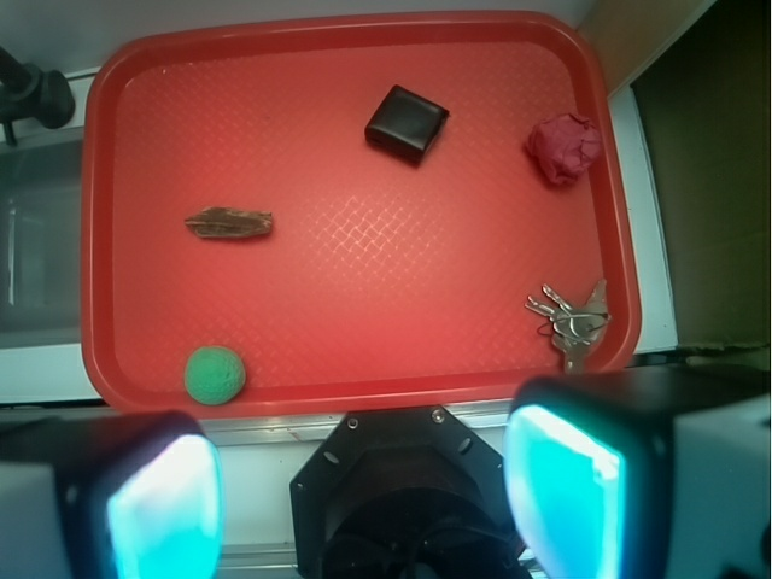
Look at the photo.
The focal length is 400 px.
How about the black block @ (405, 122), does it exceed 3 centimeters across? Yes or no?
yes

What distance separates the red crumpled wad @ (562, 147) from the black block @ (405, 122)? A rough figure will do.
The distance is about 12 centimeters.

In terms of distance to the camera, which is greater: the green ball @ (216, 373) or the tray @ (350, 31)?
The tray is the farther one.

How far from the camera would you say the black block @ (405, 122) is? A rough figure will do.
The depth is 29 centimeters.

